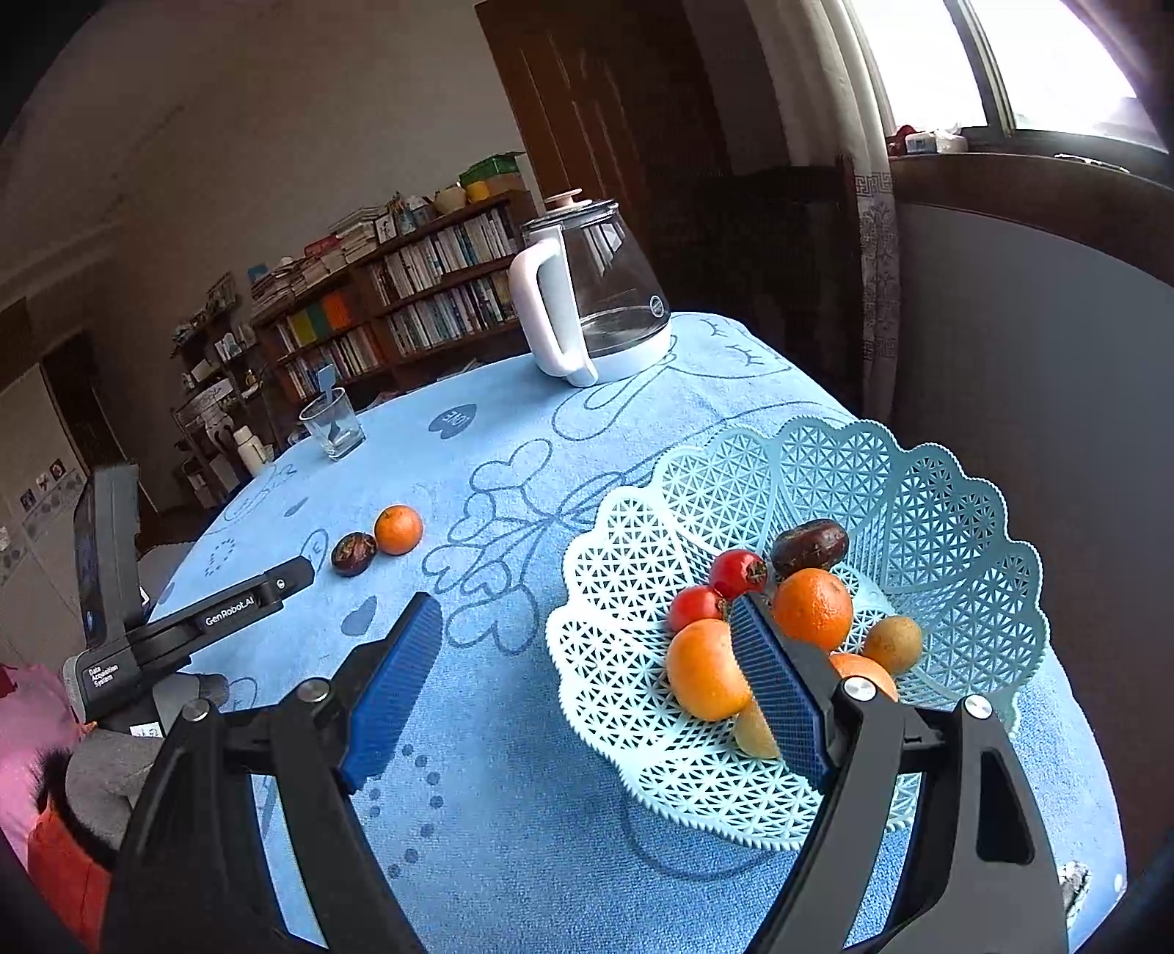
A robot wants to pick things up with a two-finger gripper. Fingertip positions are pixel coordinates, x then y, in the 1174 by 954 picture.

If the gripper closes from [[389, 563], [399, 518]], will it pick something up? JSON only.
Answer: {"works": true}

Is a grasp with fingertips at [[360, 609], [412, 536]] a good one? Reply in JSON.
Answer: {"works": false, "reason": "finger_hits_object"}

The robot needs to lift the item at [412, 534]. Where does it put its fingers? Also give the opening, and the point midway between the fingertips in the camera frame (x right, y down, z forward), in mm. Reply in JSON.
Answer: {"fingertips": [[371, 558], [432, 514]], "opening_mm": 62, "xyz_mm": [-143, 44, 338]}

